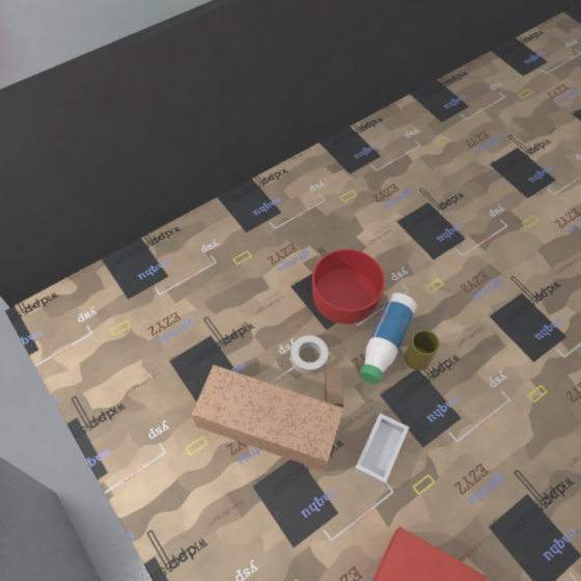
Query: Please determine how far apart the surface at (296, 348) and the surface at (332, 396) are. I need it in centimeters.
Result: 9
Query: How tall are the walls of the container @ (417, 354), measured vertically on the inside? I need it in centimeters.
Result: 5
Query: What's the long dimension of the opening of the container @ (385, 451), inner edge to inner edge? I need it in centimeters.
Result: 7
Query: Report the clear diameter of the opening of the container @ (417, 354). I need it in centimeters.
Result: 3
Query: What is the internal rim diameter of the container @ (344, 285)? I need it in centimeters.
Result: 10
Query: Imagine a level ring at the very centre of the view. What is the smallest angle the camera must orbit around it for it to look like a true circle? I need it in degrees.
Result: 30
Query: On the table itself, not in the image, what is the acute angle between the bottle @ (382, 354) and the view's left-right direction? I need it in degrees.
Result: 64
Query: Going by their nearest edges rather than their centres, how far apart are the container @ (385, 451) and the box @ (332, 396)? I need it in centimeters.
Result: 5
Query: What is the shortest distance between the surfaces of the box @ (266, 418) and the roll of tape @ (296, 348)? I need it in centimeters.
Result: 5
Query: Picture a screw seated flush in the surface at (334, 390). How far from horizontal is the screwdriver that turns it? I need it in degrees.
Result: 90
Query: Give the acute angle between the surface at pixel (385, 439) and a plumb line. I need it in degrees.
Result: 90
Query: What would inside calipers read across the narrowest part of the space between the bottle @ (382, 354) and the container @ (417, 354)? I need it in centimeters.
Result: 1
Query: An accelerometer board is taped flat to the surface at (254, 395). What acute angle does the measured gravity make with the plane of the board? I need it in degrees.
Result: 90
